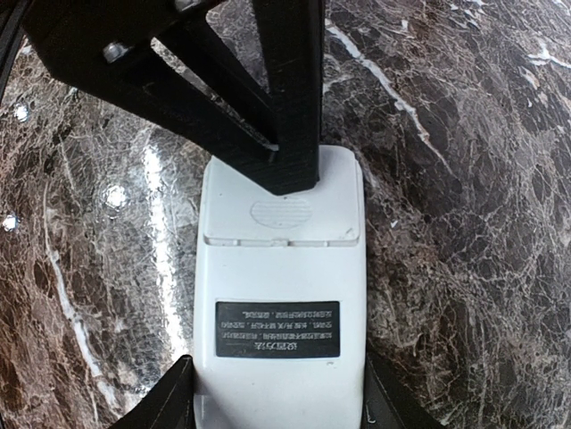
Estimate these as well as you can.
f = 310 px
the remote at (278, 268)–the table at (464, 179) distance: 3.4 inches.
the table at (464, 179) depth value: 4.4 inches.
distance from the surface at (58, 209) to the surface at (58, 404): 3.6 inches.
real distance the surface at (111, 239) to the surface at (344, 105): 4.4 inches.
